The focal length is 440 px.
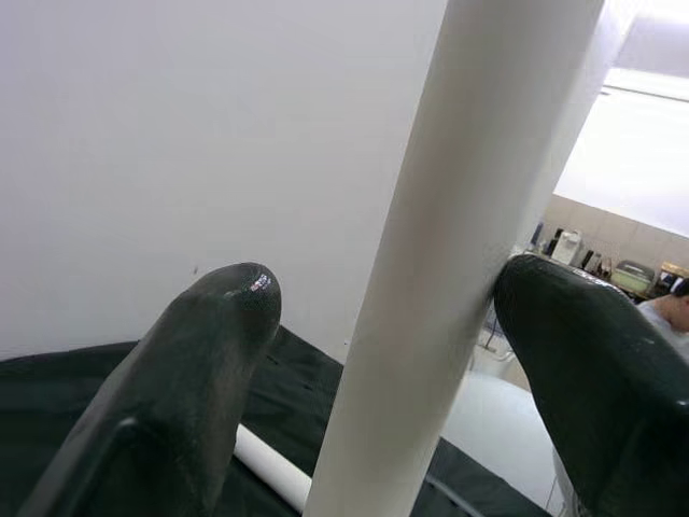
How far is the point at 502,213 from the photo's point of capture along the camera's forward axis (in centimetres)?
8.6

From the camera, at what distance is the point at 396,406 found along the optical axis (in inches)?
3.96

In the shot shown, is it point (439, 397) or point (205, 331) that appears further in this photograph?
point (439, 397)

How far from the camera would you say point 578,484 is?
69 millimetres

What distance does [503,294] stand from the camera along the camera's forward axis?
0.300 feet

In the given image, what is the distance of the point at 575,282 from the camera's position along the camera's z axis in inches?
2.99

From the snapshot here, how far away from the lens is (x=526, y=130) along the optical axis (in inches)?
3.16

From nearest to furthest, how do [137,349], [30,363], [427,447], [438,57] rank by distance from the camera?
[137,349] < [438,57] < [427,447] < [30,363]

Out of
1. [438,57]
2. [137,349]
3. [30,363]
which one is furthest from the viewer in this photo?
[30,363]

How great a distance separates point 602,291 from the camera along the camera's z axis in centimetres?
7.2

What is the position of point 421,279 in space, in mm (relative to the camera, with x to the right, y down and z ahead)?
(15, 5, 91)

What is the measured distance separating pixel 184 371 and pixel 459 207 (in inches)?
2.22

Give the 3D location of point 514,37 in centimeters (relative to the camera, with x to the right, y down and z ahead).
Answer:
(2.8, -3.8, 7.4)

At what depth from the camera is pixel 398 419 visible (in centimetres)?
10.1

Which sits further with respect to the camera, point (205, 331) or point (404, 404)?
point (404, 404)

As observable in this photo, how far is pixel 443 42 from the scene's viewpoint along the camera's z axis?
0.084 m

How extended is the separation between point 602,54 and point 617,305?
2.21 inches

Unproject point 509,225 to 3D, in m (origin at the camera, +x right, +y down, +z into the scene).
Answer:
(0.033, -0.006, 0.088)

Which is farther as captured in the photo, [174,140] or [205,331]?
[174,140]

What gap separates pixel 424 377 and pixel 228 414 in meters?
0.046

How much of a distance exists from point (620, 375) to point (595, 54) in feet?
0.202

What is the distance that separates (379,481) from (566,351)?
61 mm
